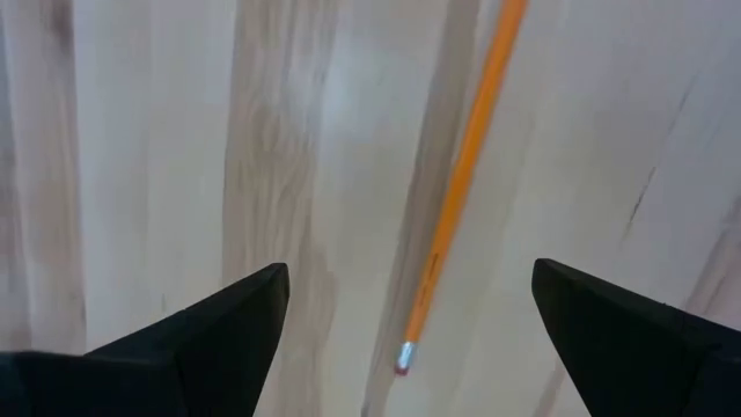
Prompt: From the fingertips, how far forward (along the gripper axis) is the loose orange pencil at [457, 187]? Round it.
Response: approx. 6 centimeters

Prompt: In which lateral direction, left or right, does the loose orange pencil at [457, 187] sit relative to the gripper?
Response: right

